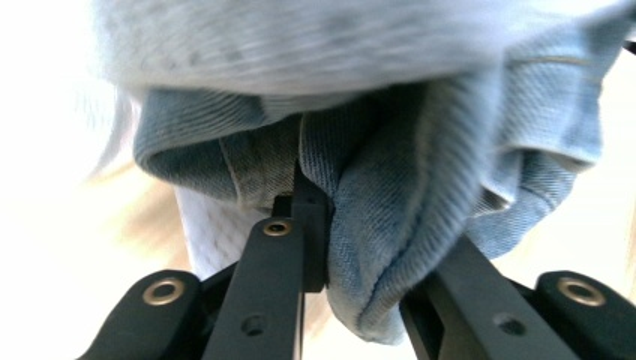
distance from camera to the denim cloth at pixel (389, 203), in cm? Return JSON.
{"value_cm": 7}
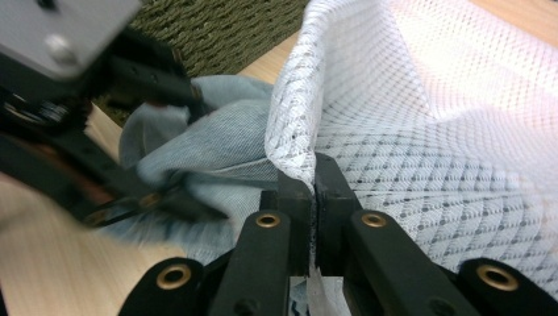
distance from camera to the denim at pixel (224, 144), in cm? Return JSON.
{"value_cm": 14}
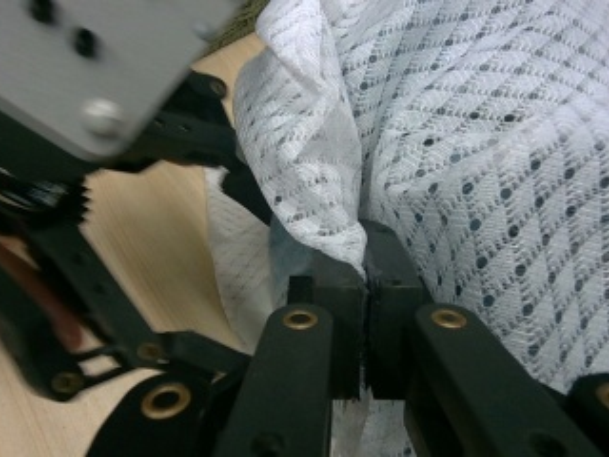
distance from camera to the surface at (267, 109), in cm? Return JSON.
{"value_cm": 9}
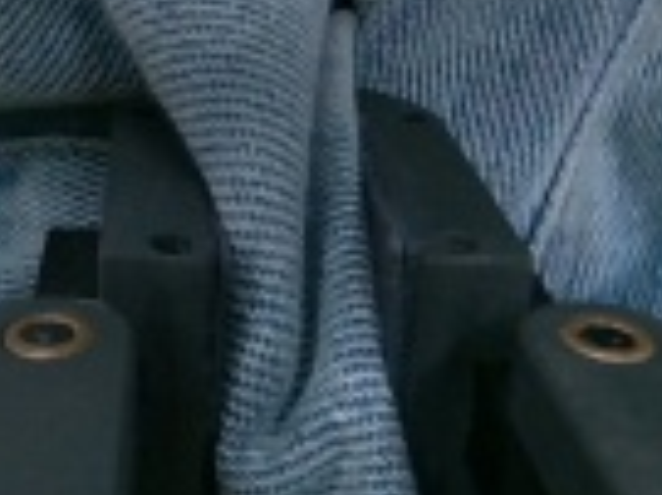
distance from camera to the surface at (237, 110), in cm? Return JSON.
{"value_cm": 9}
